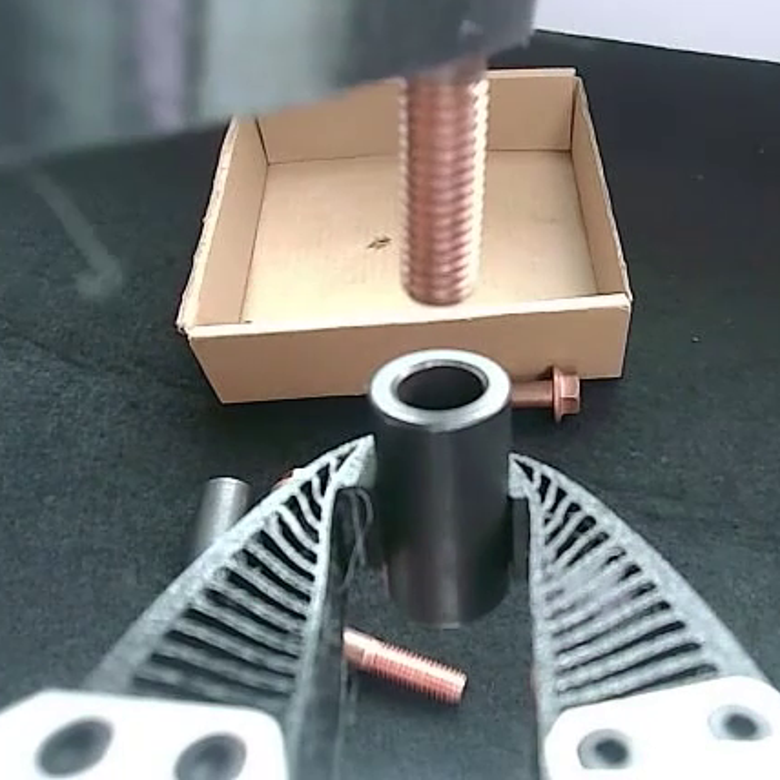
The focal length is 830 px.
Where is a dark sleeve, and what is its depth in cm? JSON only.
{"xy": [440, 489], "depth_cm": 11.1}
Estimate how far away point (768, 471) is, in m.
0.291
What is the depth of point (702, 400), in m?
0.313
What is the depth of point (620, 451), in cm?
29.9
